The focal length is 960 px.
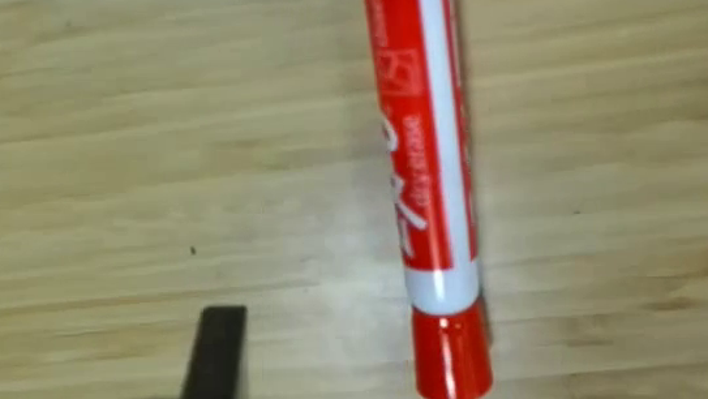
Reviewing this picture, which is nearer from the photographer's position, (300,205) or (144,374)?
(300,205)

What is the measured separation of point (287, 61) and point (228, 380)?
105 mm

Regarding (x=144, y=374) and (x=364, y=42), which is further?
(x=144, y=374)

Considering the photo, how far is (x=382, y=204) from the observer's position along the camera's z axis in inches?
9.08

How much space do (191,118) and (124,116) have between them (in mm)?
17

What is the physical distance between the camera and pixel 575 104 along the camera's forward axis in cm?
21.5

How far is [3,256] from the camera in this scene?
249 mm

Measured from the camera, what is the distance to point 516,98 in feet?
0.709

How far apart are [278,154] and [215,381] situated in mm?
105

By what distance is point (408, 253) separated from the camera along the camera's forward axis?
0.218 m

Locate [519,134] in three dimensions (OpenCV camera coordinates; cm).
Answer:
(3.8, -1.5, 21.9)

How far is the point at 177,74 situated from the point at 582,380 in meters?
0.126

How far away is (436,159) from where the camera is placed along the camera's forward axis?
0.678ft

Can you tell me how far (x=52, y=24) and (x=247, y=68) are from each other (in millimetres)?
47

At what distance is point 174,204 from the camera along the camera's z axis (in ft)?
0.777

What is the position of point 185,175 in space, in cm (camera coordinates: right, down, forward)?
(-4.1, -0.6, 23.3)

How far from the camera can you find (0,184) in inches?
9.48

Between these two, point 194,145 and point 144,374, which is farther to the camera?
point 144,374

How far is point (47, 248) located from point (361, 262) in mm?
82

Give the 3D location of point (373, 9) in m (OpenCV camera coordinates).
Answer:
(0.004, -0.039, 0.197)

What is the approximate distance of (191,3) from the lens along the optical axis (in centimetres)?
21.6
